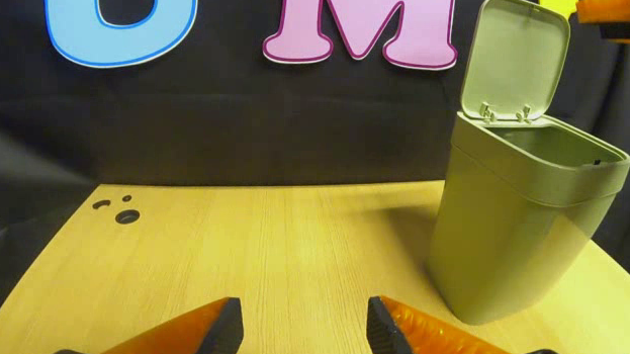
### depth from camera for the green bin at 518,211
roughly 28.2 cm

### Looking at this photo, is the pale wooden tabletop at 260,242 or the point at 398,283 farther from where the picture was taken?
the pale wooden tabletop at 260,242

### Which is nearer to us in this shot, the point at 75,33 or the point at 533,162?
the point at 533,162

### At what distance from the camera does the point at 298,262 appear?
roughly 50.1 cm

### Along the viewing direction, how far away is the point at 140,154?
roughly 56.9 cm

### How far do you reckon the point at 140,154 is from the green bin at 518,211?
roughly 62.8 cm

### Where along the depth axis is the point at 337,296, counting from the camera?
roughly 43.9 cm

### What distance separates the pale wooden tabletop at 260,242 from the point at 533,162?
roughly 43.5 cm

